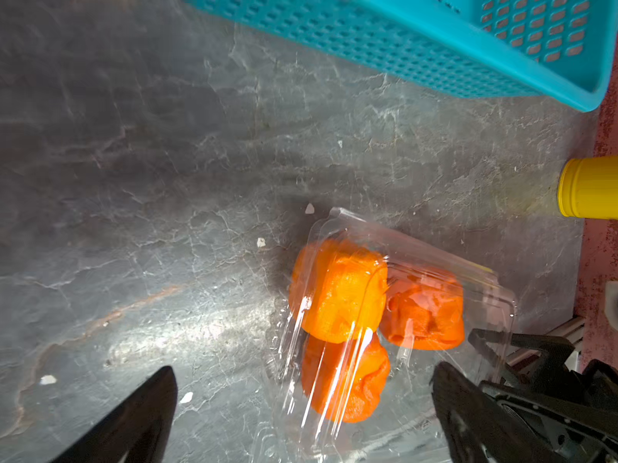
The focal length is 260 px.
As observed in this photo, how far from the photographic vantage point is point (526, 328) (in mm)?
438

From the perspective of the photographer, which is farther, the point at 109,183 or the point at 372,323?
the point at 372,323

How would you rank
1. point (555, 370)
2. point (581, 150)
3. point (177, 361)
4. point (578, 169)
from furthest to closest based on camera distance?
point (581, 150), point (578, 169), point (555, 370), point (177, 361)

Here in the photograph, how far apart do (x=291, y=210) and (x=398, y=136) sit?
0.433ft

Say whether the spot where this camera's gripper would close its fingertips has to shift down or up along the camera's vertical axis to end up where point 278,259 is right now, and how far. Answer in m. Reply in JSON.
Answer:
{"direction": "up", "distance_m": 0.029}

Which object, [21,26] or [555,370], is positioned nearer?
[21,26]

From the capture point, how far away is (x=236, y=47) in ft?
0.573

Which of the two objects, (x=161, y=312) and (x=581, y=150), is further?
(x=581, y=150)

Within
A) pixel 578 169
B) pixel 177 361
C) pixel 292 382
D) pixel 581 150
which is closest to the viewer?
pixel 177 361

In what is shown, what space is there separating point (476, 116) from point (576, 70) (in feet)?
0.303

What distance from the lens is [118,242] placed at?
15.6 centimetres

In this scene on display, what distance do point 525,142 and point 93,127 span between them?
487mm

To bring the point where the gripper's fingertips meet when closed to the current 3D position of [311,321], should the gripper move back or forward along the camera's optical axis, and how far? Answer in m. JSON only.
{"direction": "forward", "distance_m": 0.075}

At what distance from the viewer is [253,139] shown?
18.7cm

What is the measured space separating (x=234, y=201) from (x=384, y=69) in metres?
0.168

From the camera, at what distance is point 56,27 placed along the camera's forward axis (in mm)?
132

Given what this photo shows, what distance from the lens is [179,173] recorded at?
0.167 m

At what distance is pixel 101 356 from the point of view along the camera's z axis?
0.518 ft

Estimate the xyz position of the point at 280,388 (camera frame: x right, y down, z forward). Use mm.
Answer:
(-24, 125, 222)

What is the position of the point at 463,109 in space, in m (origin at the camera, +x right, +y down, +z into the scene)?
(0.175, -0.130, 0.296)

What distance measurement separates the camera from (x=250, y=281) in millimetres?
198

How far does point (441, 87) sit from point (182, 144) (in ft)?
0.784

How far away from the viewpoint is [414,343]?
229 mm

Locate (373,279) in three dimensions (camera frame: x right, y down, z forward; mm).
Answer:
(43, 30, 176)

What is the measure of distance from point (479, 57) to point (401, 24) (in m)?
0.050

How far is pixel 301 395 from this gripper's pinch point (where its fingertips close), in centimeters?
16.2

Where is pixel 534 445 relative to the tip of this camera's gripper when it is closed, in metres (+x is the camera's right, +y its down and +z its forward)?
(0.054, -0.003, -0.034)
